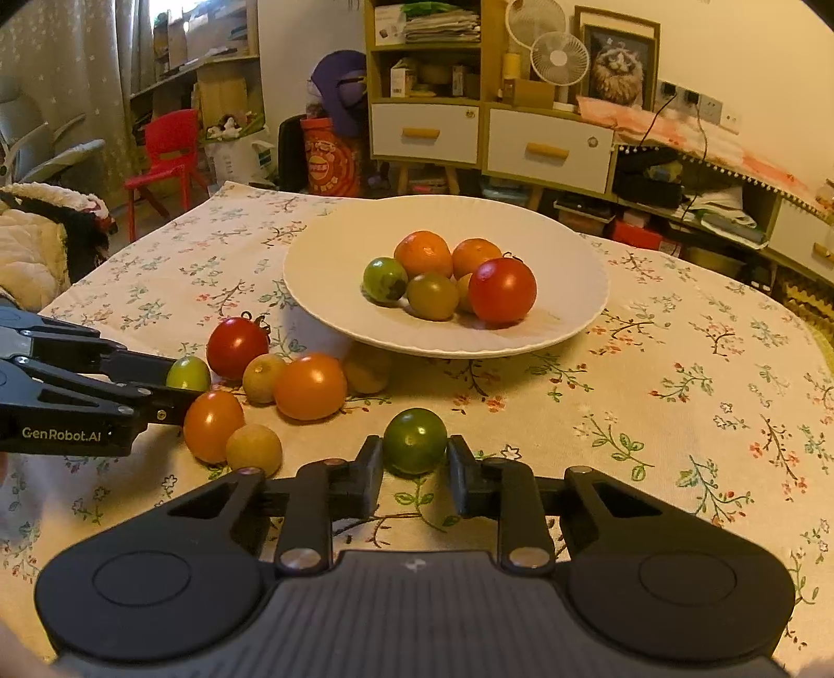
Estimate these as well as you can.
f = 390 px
<question>If you convert top-origin pixel y to y-up coordinates using y' = height - y, which has the larger y', the red tomato at column 502, row 290 or the dark green round fruit at column 416, row 441?</question>
<answer>the red tomato</answer>
<question>Dragging both straight at the camera, does the dark green round fruit at column 416, row 441 reach it before the red tomato at column 502, row 290?</question>
<answer>yes</answer>
